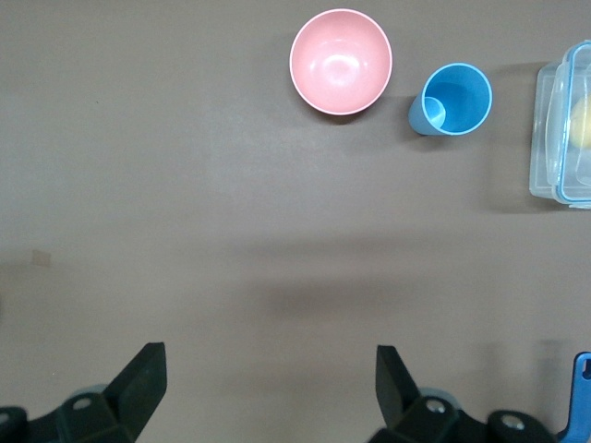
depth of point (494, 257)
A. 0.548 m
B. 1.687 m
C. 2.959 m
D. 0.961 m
A. 0.548 m

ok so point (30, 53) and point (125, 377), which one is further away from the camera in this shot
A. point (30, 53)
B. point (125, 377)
A. point (30, 53)

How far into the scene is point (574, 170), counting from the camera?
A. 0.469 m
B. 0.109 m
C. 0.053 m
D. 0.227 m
A. 0.469 m

